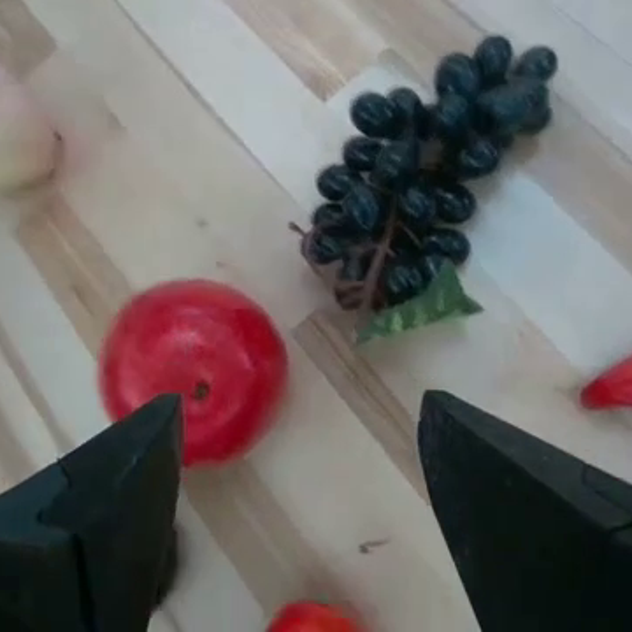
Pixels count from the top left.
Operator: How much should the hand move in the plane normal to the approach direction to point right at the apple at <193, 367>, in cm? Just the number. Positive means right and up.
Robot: [-3.4, -3.9]
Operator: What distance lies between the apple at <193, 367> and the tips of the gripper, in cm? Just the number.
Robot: 11.5
